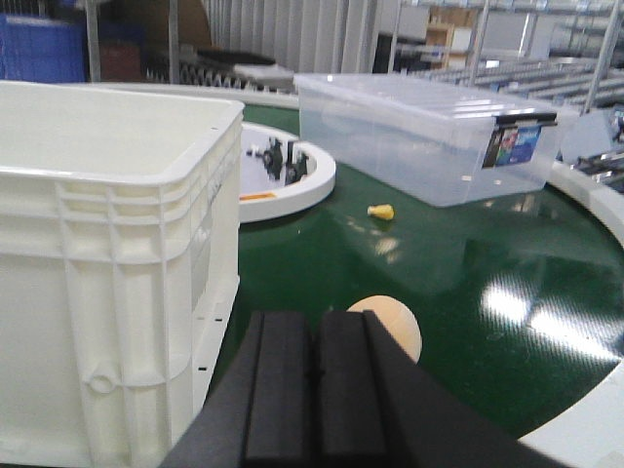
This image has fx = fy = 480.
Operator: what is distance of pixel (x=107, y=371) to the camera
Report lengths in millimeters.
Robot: Around 314 mm
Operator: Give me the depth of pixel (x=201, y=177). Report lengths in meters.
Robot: Around 0.338 m
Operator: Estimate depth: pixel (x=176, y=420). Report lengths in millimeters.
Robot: Around 344 mm
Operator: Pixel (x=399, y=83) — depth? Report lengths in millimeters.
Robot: Around 1281 mm
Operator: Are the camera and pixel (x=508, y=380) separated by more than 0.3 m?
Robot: Yes
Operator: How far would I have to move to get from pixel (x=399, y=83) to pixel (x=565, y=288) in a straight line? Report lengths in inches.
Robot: Around 30.8 in
